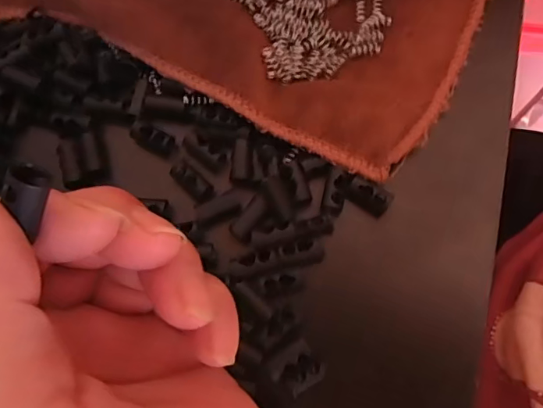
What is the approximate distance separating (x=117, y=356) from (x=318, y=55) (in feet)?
0.491

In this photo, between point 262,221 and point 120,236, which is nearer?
point 120,236

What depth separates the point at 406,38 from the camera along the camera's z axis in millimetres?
222

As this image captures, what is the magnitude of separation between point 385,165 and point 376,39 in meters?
0.061

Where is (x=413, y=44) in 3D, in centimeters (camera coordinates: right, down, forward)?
(6.4, -7.2, 22.1)

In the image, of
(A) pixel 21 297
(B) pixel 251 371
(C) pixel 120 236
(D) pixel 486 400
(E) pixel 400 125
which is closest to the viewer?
(A) pixel 21 297

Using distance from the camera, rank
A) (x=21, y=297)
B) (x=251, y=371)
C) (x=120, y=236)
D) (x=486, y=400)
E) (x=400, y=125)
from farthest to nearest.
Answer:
(x=486, y=400) > (x=400, y=125) > (x=251, y=371) > (x=120, y=236) > (x=21, y=297)

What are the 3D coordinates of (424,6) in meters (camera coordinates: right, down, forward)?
(0.072, -0.092, 0.229)

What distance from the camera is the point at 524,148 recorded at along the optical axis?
43.1cm

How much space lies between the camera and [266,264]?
0.627 ft

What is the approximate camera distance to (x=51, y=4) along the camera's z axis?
21.9 cm

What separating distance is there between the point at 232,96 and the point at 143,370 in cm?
11.3

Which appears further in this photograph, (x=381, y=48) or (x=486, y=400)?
(x=486, y=400)

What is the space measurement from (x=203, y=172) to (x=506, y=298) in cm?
23.0

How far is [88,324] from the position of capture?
13.3 centimetres

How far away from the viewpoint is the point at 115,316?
138mm

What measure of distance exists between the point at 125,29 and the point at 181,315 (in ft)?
0.465

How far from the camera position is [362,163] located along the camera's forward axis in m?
0.198

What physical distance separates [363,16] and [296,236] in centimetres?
10.7

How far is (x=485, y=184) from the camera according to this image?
0.344m

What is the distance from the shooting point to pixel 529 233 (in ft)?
1.171

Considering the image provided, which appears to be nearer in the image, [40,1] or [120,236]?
[120,236]

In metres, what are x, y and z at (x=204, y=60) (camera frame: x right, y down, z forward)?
(-0.028, -0.061, 0.209)
